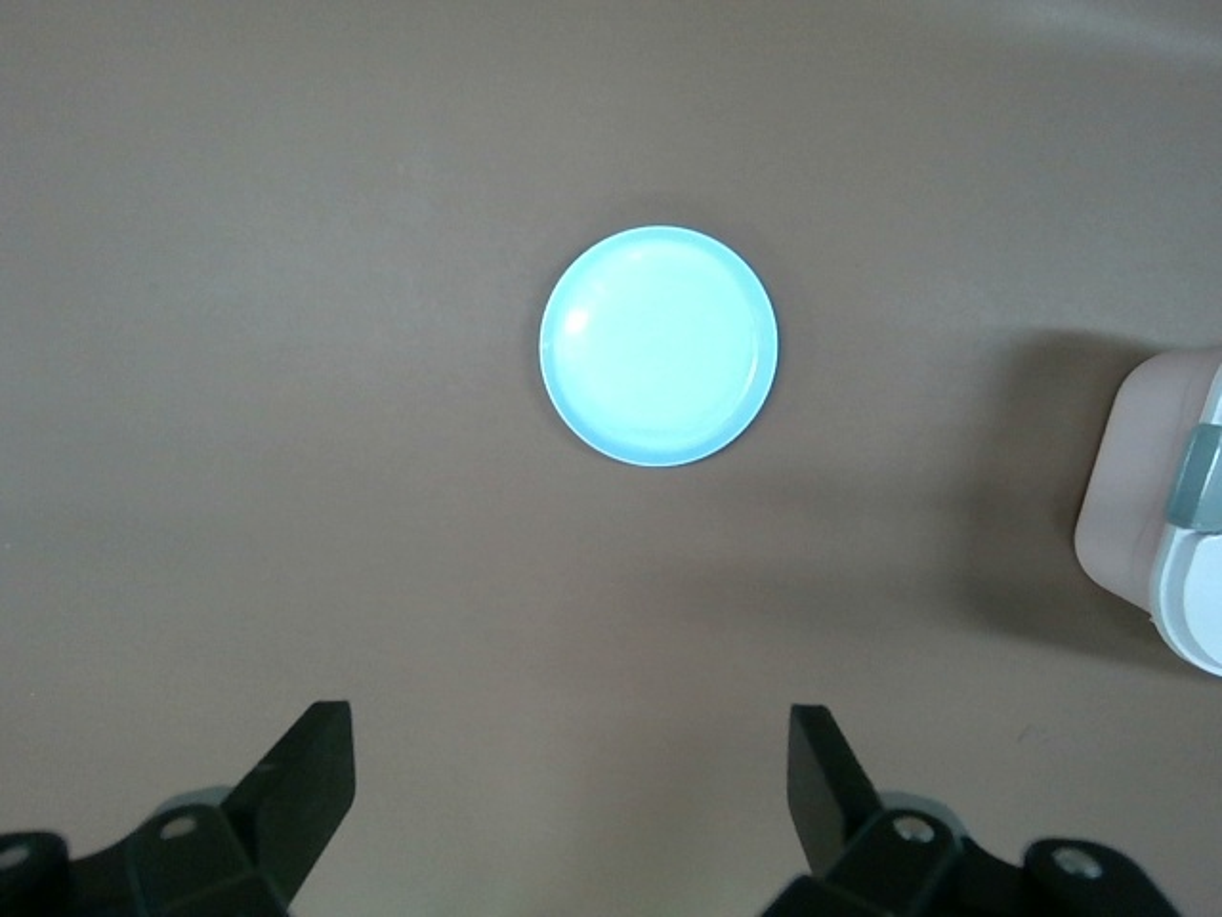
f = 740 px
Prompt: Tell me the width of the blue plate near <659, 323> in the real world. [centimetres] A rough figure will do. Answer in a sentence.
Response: The breadth of the blue plate near <659, 323> is about 18 centimetres.

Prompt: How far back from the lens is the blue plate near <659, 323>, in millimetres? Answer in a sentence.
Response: The camera is separated from the blue plate near <659, 323> by 589 millimetres.

